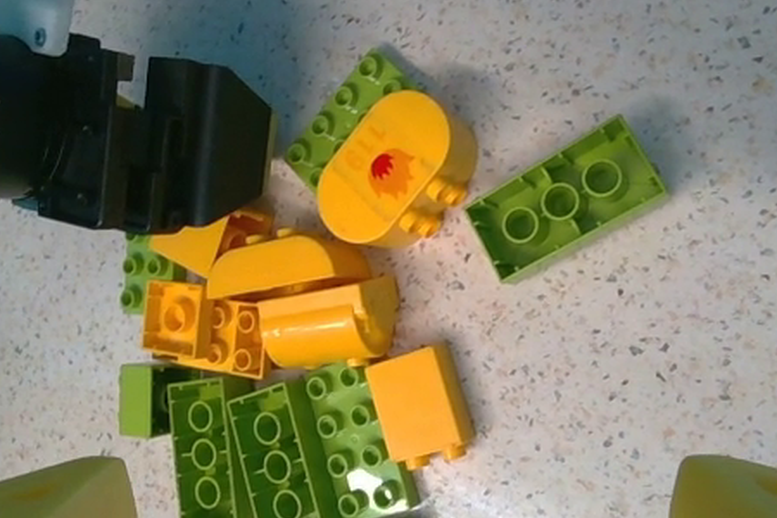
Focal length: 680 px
Query: Quick one: is the gripper right or left of the separate green lego at 565,197 in the frame?
Result: left
Query: Tell me the move, in the camera's own directions (left/right, up/down, forward/back), that brings the separate green lego at 565,197 to where the orange round-ended lego at 394,173 is. Give it in cm. Positive means right and down and forward.
Result: (-6.0, -1.0, 1.3)
Query: If the legos were slid to the separate green lego at 565,197, which way would it move in the image, down or up?
Result: up
Query: With the separate green lego at 565,197 as the goal, is the required motion of the legos to the left or to the right in the image?
Result: right
